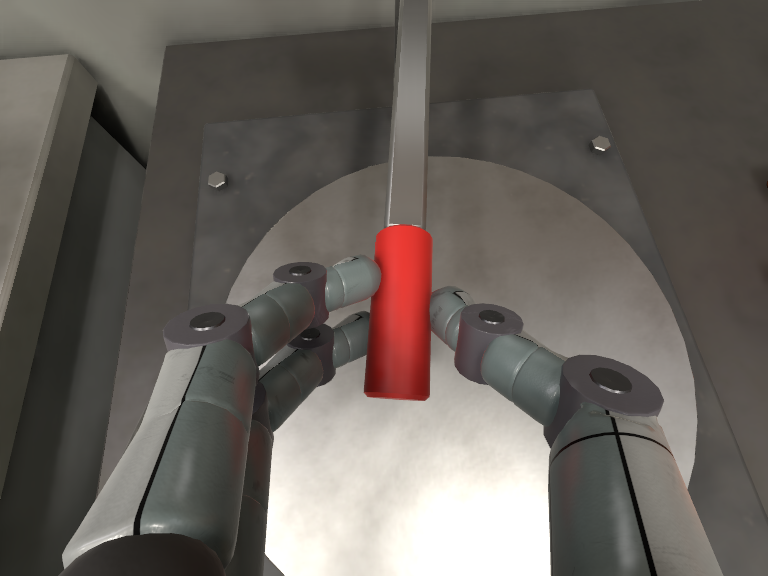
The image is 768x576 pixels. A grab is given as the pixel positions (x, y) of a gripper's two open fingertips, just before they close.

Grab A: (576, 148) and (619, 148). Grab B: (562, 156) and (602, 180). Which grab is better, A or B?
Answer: A

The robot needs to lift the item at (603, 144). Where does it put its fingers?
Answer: [[578, 137], [617, 159]]

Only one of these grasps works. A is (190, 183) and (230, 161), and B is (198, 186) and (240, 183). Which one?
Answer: B

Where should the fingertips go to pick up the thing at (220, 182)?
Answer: [[199, 195], [238, 172]]

